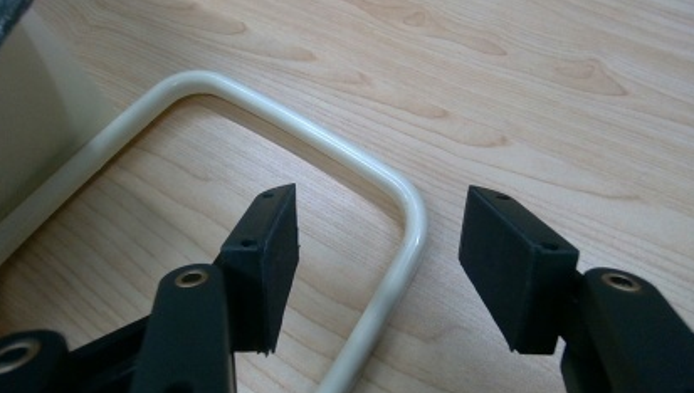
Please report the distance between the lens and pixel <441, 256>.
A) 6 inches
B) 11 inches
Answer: A
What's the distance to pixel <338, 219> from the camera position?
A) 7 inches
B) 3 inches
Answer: A
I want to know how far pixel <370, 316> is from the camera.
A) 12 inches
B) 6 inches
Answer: B
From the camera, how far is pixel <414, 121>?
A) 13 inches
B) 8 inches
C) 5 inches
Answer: B
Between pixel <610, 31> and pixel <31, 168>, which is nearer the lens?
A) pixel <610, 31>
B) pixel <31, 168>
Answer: B
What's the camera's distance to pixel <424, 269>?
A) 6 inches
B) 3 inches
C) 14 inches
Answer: A
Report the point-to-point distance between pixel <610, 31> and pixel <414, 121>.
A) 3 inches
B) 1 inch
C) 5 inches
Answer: C
